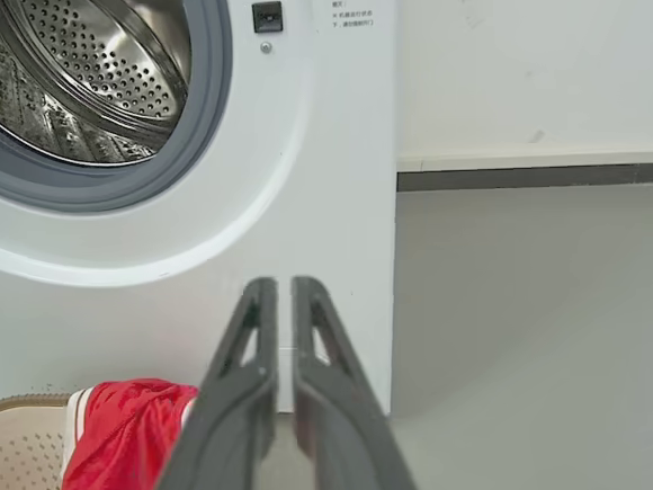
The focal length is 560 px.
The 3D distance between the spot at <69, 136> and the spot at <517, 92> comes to 763 mm.
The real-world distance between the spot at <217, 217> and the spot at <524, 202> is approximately 745 mm.
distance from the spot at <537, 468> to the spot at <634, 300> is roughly 349 mm
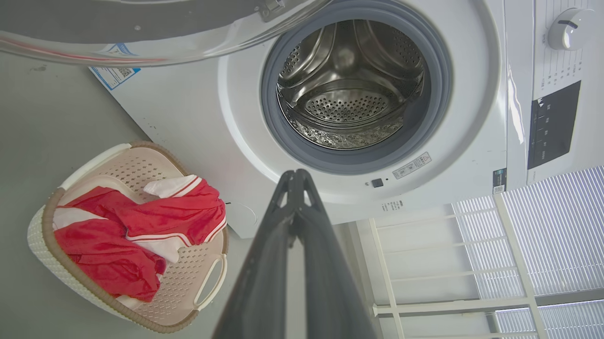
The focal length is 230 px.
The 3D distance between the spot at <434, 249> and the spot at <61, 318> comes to 1998 mm.
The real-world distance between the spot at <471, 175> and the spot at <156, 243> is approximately 652 mm.
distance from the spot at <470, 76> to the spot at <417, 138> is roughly 134 mm
